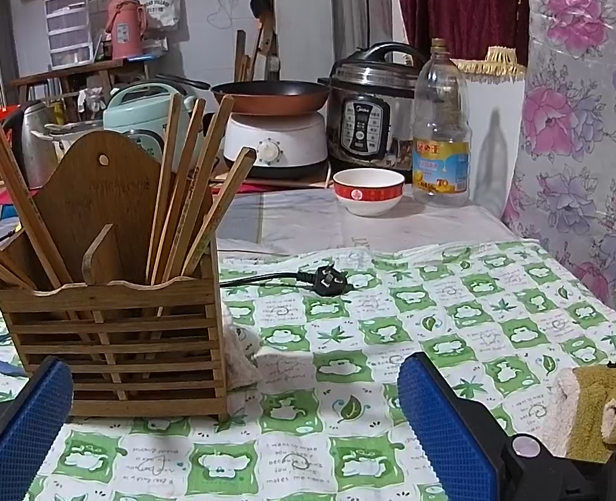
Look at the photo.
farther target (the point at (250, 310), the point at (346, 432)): The point at (250, 310).
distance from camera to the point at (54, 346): 226 mm.
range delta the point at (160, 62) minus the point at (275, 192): 1219 mm.
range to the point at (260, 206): 730 mm.
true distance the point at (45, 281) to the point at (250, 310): 206 mm.
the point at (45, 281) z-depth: 249 mm.
